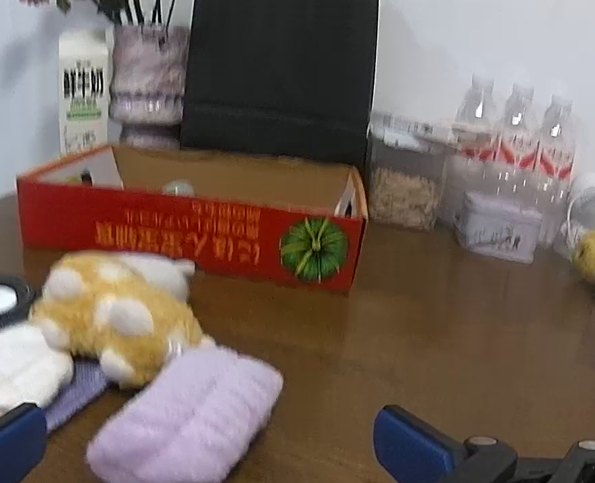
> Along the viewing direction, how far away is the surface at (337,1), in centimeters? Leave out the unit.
58.4
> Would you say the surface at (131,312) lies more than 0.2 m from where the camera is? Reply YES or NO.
YES
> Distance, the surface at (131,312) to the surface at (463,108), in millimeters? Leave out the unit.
608
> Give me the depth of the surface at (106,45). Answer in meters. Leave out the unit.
0.654
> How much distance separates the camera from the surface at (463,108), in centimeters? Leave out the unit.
69.6
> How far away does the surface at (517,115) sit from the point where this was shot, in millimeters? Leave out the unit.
672
